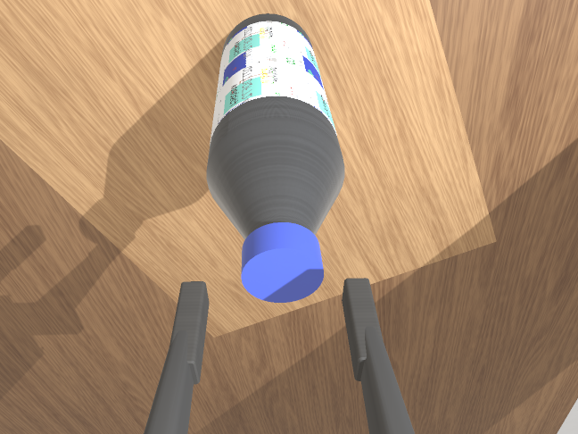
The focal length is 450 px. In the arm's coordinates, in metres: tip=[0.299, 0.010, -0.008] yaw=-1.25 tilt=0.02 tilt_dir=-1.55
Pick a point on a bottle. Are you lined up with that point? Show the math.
Bottle: at (274, 155)
Where the gripper would land: (273, 260)
Offset right in the picture: about 0.002 m
Offset up in the picture: about 0.015 m
Picture right, in the arm's axes = (cos(yaw), sin(yaw)) = (cos(-1.25), sin(-1.25)) = (0.315, -0.949)
Picture up, in the arm's axes = (-sin(yaw), cos(yaw)) = (0.949, 0.315)
Move = offset right * picture right + offset up * picture up = 0.002 * (0.315, -0.949) + 0.015 * (0.949, 0.315) = (0.015, 0.003) m
Goal = tip + move = (0.299, 0.010) + (0.015, 0.003) = (0.314, 0.013) m
Length of the move = sqrt(0.015^2 + 0.003^2) = 0.015 m
Lined up (within 0.02 m)? 0.015 < 0.02, so yes
